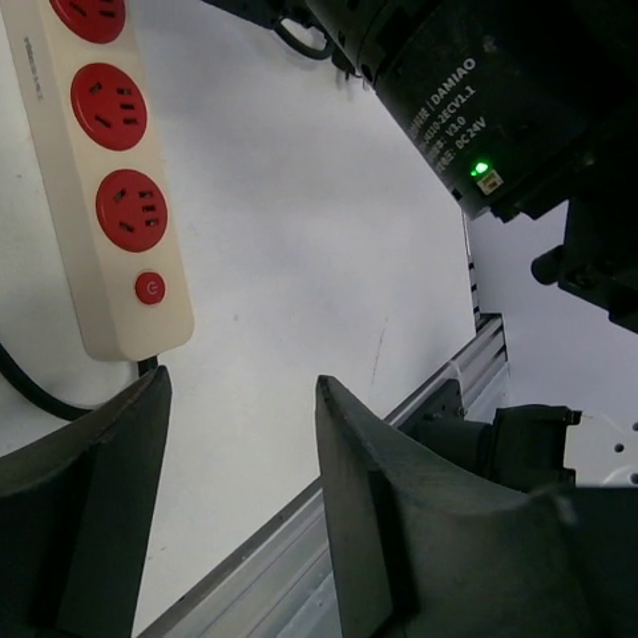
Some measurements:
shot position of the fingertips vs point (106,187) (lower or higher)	lower
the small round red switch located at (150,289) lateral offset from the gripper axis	left by 4.6 cm
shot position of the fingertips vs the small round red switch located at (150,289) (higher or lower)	lower
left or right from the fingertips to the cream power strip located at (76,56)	left
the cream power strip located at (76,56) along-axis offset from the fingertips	13.7 cm
